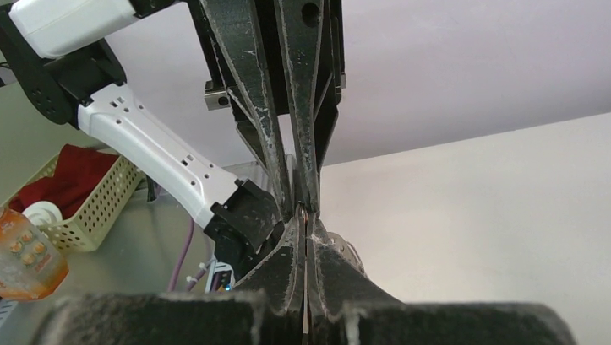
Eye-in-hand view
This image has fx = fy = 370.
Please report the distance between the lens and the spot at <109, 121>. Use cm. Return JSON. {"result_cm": 41.0}
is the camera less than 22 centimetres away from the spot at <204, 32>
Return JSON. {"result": true}
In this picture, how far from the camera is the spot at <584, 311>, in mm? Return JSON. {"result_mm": 386}
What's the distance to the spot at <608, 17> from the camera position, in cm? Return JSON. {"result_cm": 62.6}
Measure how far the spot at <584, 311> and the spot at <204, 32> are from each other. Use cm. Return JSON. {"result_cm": 46.7}
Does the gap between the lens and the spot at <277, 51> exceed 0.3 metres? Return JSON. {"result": false}
